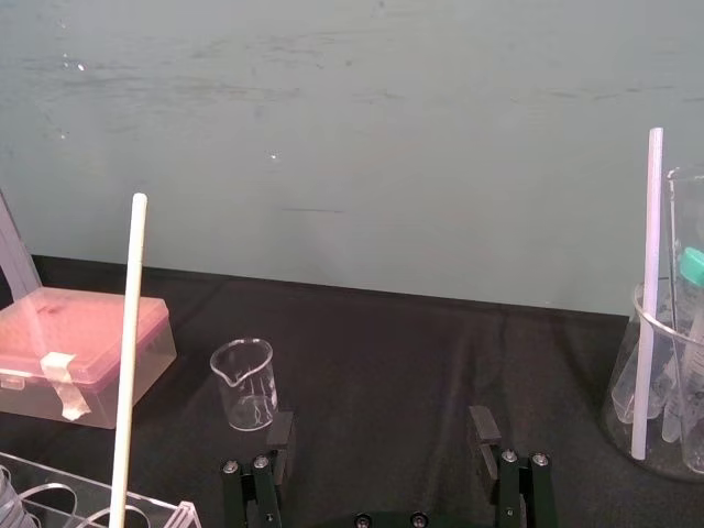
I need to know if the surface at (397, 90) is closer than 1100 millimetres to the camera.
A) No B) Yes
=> B
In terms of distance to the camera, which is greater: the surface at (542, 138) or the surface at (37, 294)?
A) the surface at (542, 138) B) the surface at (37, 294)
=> A
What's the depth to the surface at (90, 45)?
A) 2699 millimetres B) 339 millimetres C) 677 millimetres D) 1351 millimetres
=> C
